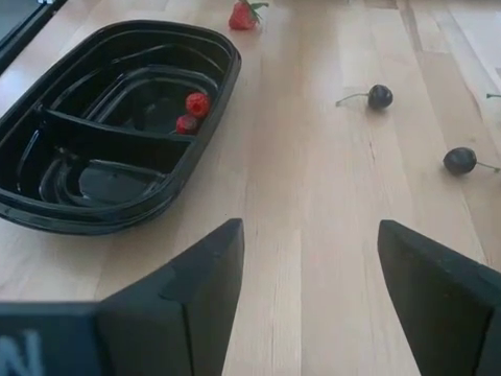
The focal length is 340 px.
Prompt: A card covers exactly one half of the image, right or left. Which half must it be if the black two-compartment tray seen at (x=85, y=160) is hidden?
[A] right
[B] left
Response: B

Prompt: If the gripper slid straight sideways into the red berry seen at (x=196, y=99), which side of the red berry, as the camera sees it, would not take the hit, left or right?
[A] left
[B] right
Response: A

